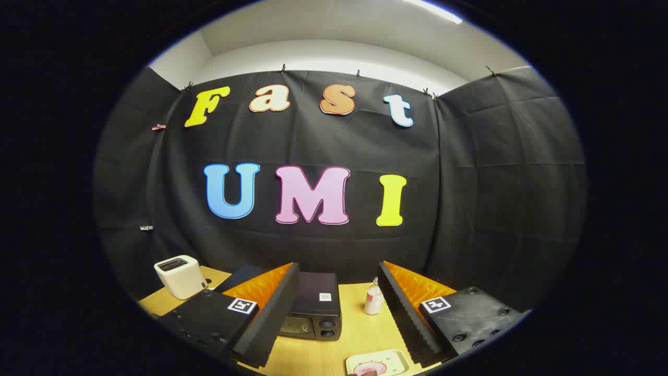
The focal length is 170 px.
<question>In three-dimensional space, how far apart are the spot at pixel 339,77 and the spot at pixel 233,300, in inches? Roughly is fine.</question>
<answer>Looks like 48 in.</answer>
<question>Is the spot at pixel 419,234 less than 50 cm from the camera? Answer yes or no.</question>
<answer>no</answer>
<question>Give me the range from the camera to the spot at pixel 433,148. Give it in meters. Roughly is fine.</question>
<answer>About 0.93 m.</answer>
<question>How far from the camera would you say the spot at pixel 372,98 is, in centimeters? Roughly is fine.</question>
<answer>88 cm from the camera.</answer>
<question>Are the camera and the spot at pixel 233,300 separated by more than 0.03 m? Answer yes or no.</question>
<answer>yes</answer>
